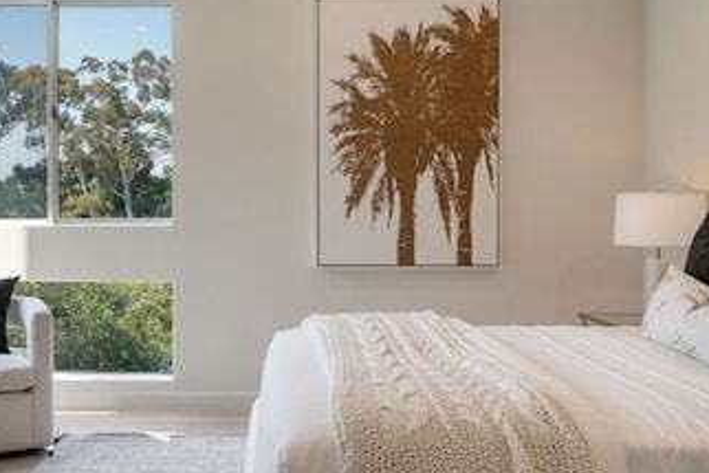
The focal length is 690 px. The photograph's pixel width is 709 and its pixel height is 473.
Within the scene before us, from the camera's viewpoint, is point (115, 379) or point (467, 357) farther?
point (115, 379)

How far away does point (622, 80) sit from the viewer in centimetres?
404

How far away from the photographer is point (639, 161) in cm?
408

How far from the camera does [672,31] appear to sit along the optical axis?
12.3 ft

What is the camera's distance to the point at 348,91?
3.78m

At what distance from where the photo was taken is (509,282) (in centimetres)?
402

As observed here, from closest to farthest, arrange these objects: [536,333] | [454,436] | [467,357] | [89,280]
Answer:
[454,436] → [467,357] → [536,333] → [89,280]

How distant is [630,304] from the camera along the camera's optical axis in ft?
13.5

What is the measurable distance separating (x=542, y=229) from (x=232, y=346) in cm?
186

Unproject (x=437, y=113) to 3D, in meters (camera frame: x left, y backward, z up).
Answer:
(-0.44, -3.85, 0.68)

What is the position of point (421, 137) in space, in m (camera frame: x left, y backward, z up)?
(-0.35, -3.84, 0.55)

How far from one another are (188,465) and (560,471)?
6.51 feet

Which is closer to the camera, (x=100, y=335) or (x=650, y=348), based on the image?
(x=650, y=348)

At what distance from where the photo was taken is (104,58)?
12.5 feet

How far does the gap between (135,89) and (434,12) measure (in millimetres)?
1735

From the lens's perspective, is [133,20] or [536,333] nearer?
[536,333]

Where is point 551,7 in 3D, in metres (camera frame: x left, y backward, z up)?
(-1.08, -3.98, 1.29)

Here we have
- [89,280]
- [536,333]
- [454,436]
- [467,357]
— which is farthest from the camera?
[89,280]

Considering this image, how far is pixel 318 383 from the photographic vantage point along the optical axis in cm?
184

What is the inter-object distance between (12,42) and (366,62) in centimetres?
204

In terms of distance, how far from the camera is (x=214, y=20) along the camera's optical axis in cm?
373

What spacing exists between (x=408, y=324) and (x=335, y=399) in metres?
0.99

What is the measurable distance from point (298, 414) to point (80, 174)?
2.76 meters
